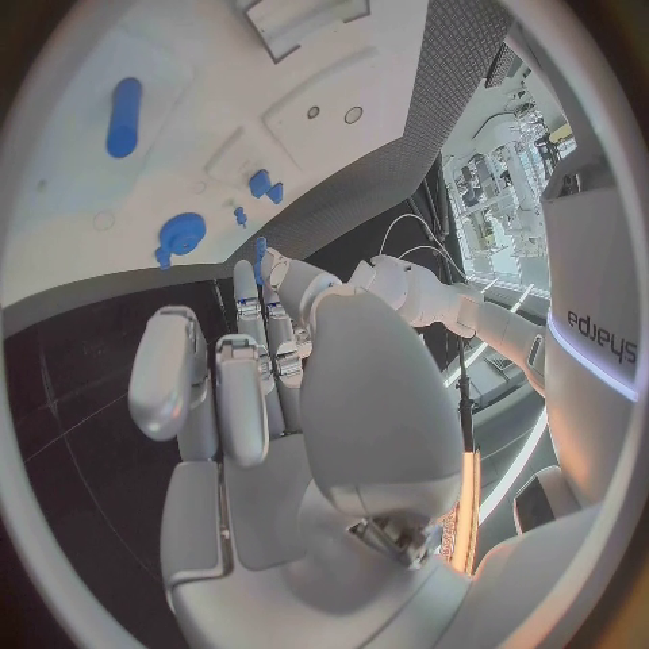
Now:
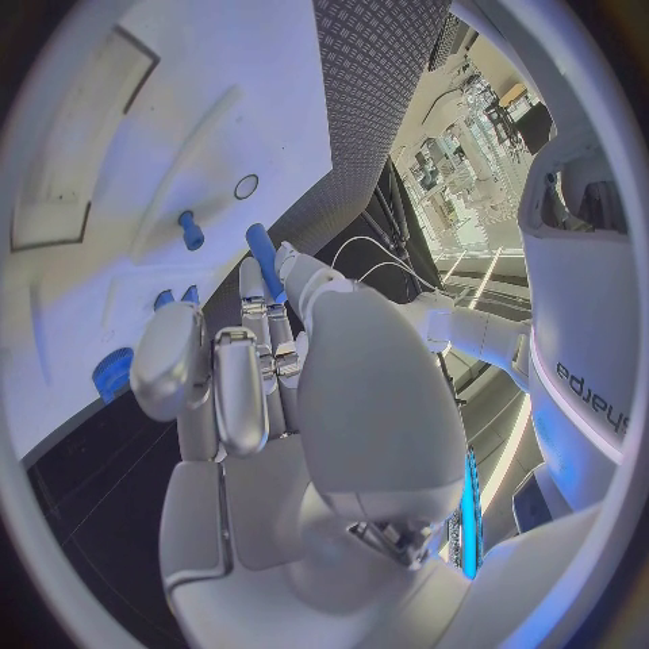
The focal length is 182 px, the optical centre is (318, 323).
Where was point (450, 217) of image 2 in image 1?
[488, 238]
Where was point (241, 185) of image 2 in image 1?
[351, 112]
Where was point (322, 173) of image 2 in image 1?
[395, 137]
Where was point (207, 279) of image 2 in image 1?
[289, 186]
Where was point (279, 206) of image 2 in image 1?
[360, 149]
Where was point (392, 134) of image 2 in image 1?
[448, 129]
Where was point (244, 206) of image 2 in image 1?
[343, 131]
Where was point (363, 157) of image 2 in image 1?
[425, 137]
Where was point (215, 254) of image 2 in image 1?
[306, 164]
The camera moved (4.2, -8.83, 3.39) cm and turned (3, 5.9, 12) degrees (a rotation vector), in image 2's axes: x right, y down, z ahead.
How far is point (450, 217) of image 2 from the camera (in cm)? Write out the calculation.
Match in image 1: (488, 238)
Lens distortion: too large to triangulate
Depth ≈ 273.6 cm
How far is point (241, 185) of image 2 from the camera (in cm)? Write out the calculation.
Match in image 1: (351, 112)
Lens distortion: too large to triangulate
Depth ≈ 12.1 cm
